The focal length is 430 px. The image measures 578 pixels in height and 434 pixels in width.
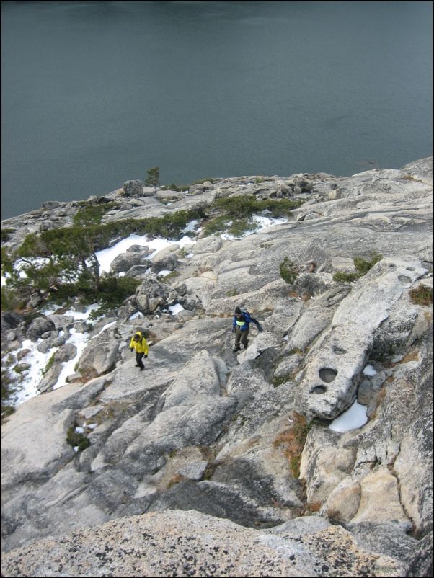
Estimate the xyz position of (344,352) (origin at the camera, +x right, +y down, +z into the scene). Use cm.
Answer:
(392, 194, 1321)

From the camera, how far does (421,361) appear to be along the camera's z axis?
11.5m

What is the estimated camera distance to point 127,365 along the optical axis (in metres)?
18.3

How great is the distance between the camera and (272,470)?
11.7 m

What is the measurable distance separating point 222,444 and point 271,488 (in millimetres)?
2290

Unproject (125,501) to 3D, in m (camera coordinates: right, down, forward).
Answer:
(-2.53, 5.87, 11.82)

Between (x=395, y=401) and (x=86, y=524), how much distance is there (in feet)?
28.6

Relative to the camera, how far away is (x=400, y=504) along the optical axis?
30.0 ft

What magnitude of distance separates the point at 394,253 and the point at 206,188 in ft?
141

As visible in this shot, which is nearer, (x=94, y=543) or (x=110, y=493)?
(x=94, y=543)

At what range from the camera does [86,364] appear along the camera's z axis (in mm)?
19453

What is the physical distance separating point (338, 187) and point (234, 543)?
44756 mm

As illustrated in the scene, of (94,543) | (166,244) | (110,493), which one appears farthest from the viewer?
(166,244)

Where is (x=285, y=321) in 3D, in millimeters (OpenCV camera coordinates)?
(2960, 1394, 18625)

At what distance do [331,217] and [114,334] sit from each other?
58.2 feet

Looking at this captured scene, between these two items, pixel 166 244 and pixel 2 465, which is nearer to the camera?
pixel 2 465

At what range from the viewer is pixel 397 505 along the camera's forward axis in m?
9.11

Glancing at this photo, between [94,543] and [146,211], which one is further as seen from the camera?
[146,211]

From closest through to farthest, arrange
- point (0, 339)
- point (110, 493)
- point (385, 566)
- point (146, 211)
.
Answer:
point (385, 566), point (110, 493), point (0, 339), point (146, 211)

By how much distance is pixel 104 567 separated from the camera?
8.92 m

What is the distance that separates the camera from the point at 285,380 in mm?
14961

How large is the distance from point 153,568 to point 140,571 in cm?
26

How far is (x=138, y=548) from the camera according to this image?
9.22 meters
